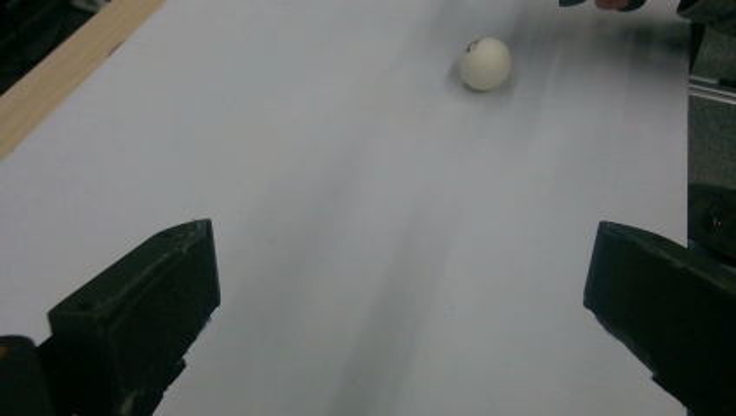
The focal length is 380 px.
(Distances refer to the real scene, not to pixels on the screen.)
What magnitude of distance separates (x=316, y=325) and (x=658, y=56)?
14.27 inches

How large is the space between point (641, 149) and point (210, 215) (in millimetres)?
326

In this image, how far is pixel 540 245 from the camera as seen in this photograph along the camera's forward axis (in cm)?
25.2

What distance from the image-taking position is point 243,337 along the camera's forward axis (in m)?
0.236

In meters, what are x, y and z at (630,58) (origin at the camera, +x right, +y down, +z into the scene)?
(0.230, -0.132, 0.326)

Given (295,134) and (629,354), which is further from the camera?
(295,134)

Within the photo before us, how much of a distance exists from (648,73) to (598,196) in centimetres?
13.9

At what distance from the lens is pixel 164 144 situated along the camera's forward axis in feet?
1.037

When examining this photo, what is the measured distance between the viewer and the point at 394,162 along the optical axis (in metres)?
0.293

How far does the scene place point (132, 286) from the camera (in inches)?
2.40

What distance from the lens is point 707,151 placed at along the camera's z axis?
94.3 centimetres

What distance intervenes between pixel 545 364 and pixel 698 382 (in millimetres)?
172

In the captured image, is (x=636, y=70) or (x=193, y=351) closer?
(x=193, y=351)

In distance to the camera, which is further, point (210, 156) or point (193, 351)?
point (210, 156)

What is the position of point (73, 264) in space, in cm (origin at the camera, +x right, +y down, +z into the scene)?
(-21.1, 4.0, 26.8)

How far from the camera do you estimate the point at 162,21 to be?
0.397m

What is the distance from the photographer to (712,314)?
0.062m

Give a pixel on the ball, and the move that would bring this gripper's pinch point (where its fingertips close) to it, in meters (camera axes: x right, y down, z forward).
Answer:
(485, 61), offset (0.080, -0.120, 0.175)
